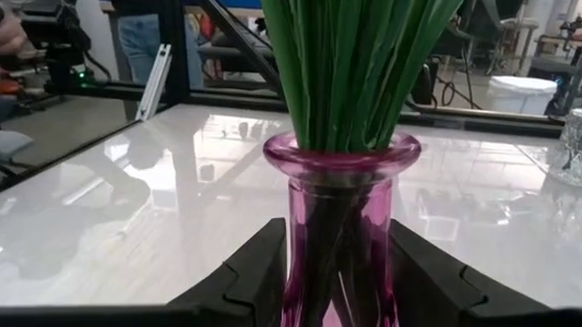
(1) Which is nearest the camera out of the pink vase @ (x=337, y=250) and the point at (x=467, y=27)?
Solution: The pink vase @ (x=337, y=250).
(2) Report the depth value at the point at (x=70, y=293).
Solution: Approximately 24.2 centimetres.
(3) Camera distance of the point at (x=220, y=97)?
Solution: Approximately 69.5 centimetres.
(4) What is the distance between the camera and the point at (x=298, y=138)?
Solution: Approximately 8.5 centimetres.
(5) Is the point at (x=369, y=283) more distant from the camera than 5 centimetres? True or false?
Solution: True.
